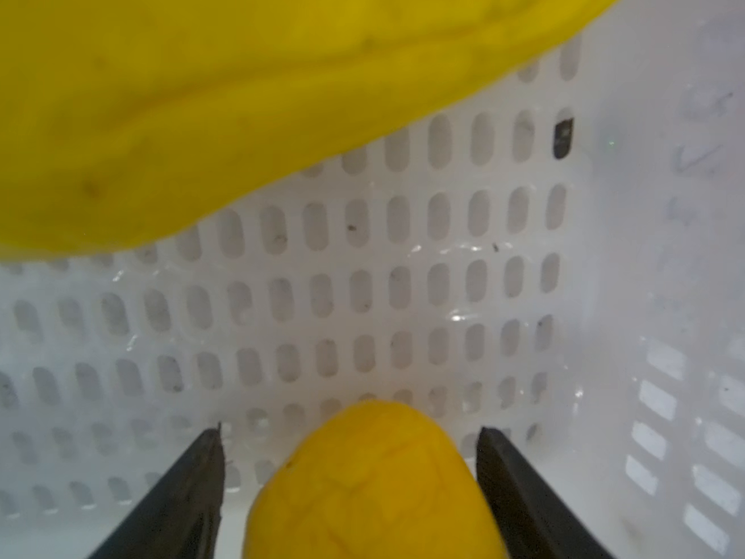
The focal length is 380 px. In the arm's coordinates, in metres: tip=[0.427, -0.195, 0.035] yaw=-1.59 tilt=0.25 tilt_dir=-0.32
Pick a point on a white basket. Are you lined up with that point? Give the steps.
White basket: pixel (528, 286)
Where the gripper would land: (347, 412)
Gap right in the image ≈ 0.048 m
Gap up in the image ≈ 0.035 m
Image right, in the arm's axes = (cos(yaw), sin(yaw)) = (cos(-1.59), sin(-1.59)) = (-0.019, -1.000)
Image up, in the arm's axes = (-sin(yaw), cos(yaw)) = (1.000, -0.019)
Move = gap right · image right + gap up · image up = 0.048 · (-0.019, -1.000) + 0.035 · (1.000, -0.019) = (0.034, -0.049) m
New position = tip + move = (0.427, -0.195) + (0.034, -0.049) = (0.461, -0.244) m
Length of the move = √(0.034² + (-0.049)²) = 0.060 m
Lined up (within 0.02 m)? 0.060 ≥ 0.02, so no
